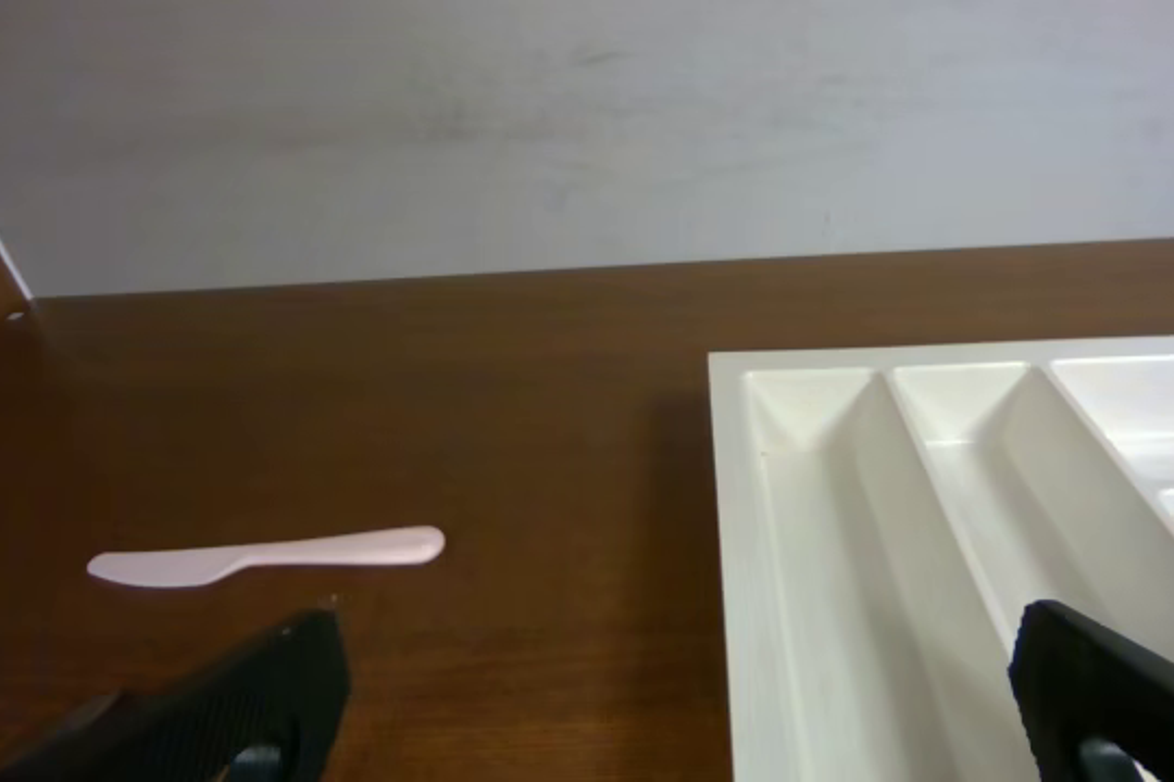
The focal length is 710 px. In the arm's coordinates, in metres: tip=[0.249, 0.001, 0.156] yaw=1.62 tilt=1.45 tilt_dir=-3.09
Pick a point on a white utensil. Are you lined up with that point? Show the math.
White utensil: pixel (390, 546)
Spot straight below the gripper: below the image
Offset right in the image ≈ -0.148 m
Offset up in the image ≈ 0.184 m
Image right, in the arm's axes = (cos(yaw), sin(yaw)) = (cos(1.62), sin(1.62)) = (-0.049, 0.999)
Image up, in the arm's axes = (-sin(yaw), cos(yaw)) = (-0.999, -0.049)
Move = offset right × image right + offset up × image up = -0.148 × (-0.049, 0.999) + 0.184 × (-0.999, -0.049) = (-0.177, -0.157) m
New position = tip + move = (0.249, 0.001) + (-0.177, -0.157) = (0.072, -0.156) m
Distance to move = √((-0.177)² + (-0.157)²) = 0.237 m
Lined up (within 0.02 m)? 0.237 ≥ 0.02, so no
